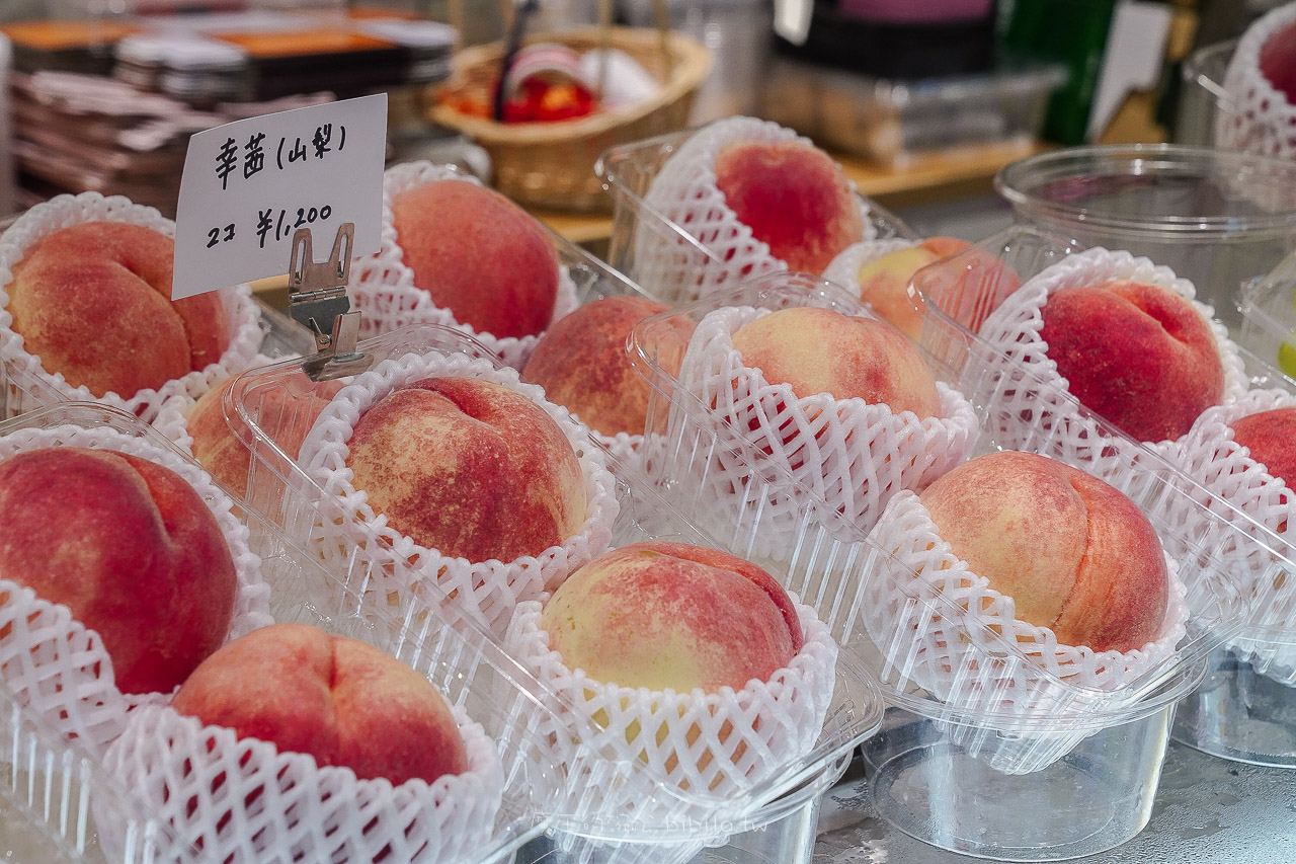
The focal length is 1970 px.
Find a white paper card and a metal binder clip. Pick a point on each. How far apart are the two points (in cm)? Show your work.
White paper card: at (277, 189), depth ≈ 65.4 cm
Metal binder clip: at (325, 305), depth ≈ 66.9 cm
Difference across the image ≈ 4.0 cm
Depth difference = 66.9 - 65.4 = 1.5 cm
Straight-line distance = √(difference across the image² + depth difference²) = √(4.0² + 1.5²) = 4.3 cm
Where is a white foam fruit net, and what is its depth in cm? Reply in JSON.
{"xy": [297, 795], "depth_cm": 52.2}
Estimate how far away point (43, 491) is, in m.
0.562
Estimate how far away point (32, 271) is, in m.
0.698
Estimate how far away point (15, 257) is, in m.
0.710
